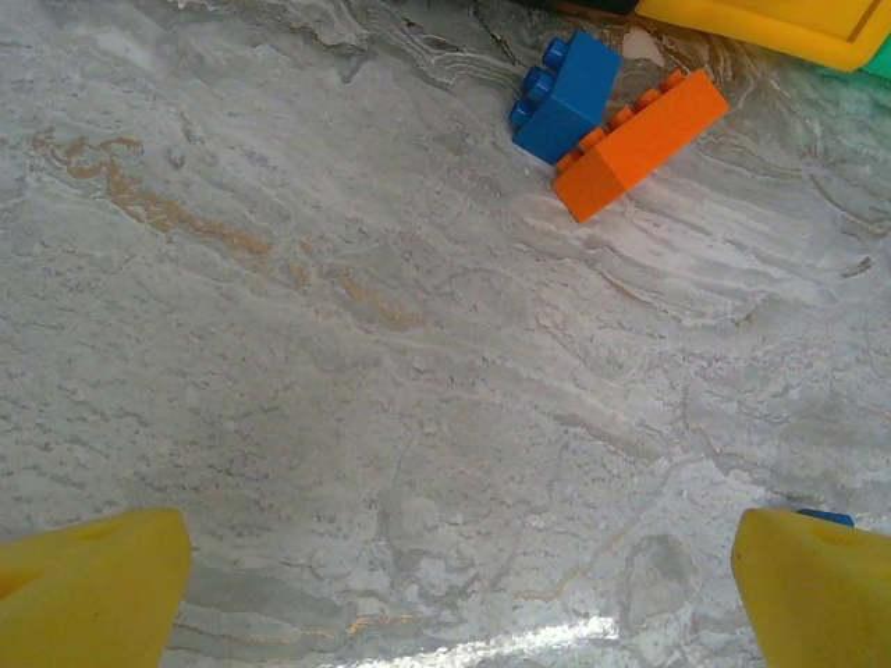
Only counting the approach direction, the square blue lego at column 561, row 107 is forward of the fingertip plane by 12.9 centimetres.
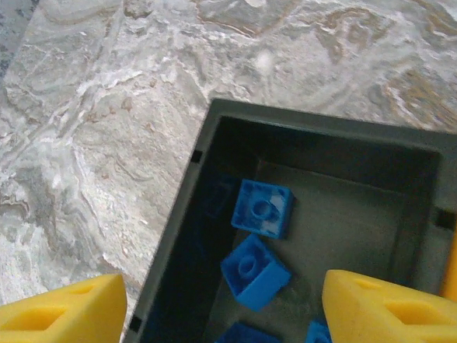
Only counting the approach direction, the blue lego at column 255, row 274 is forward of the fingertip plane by 7.1 centimetres.
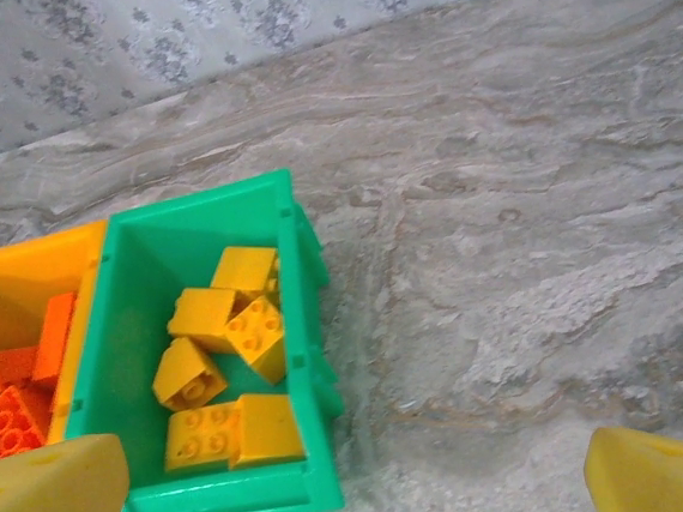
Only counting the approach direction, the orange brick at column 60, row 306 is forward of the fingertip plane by 21.5 centimetres.
